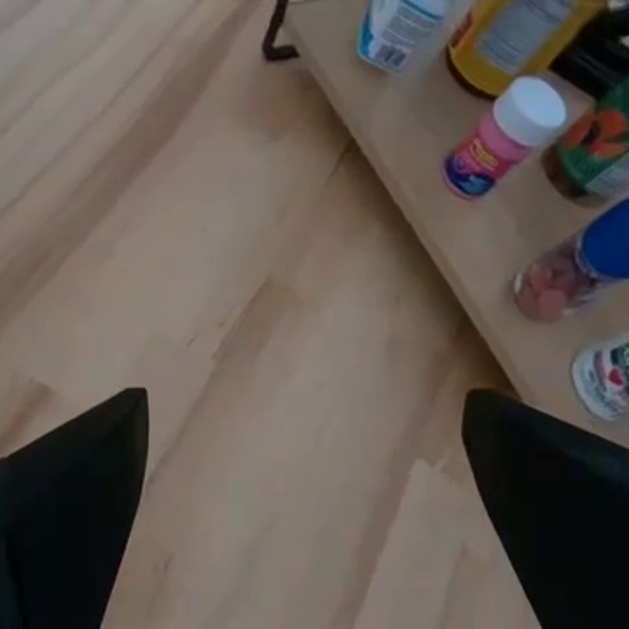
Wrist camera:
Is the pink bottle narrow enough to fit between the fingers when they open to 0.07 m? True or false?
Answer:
true
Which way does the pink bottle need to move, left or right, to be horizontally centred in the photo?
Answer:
left
